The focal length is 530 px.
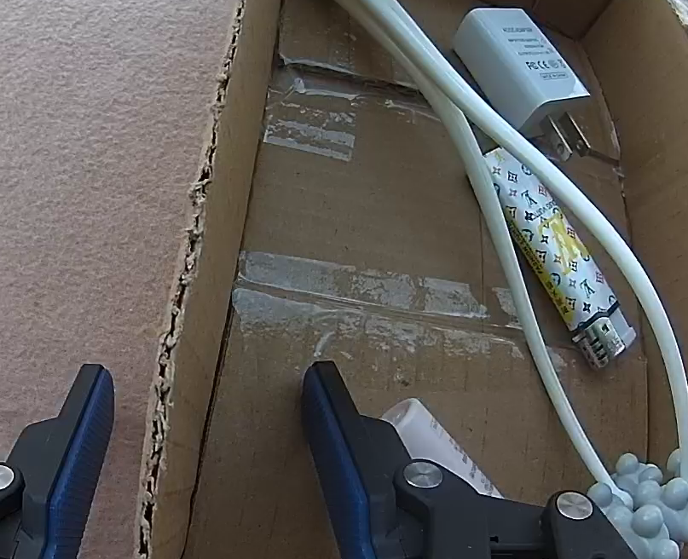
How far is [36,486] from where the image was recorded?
68mm

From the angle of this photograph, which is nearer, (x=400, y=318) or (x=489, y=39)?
(x=400, y=318)

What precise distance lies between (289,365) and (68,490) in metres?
0.069

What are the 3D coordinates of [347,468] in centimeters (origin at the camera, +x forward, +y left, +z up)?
(8.7, -0.2, -3.2)

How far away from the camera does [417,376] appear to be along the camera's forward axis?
5.64 inches

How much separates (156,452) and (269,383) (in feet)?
0.217

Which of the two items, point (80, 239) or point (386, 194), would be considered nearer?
point (80, 239)

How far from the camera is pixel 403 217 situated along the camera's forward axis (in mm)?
161

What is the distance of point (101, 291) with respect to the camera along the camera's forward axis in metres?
0.129

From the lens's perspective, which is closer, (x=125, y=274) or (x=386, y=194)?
(x=125, y=274)

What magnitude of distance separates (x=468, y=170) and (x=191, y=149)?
0.281 feet

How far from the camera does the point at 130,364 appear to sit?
0.126 m

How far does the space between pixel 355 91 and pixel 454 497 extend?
0.137m

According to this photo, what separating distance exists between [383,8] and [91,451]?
0.155 metres

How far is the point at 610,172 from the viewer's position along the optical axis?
20.4cm

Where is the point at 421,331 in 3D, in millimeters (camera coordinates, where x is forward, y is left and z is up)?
(149, -22, -15)

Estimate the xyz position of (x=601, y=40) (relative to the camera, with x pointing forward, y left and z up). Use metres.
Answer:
(0.219, -0.134, 0.110)

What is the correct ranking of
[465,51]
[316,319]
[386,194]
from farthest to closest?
[465,51]
[386,194]
[316,319]

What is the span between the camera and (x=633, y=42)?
198 millimetres

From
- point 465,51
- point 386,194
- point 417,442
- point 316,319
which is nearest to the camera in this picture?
point 417,442

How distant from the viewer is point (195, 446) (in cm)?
10.8

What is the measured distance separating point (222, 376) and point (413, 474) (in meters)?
0.061

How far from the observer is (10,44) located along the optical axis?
0.475 ft
